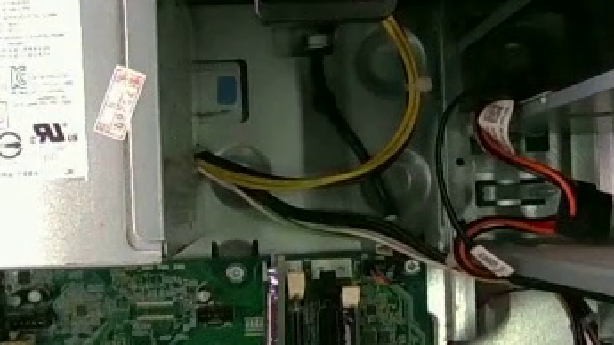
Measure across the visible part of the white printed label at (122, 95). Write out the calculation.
True size ≈ 1.5 cm
Endpoints: (109, 135), (131, 69)
Size in pixels = √((131 - 109)² + (135 - 69)²) = 70 px
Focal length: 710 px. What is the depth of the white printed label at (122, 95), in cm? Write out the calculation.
Depth = focal length × true size / size in pixels = 710 × 1.5 / 70 = 15.2 cm
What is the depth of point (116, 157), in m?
0.15
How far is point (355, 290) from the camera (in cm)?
27.3
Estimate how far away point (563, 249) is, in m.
0.21
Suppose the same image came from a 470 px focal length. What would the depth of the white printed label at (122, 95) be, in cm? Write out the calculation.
Depth = focal length × true size / size in pixels = 470 × 1.5 / 70 = 10.1 cm
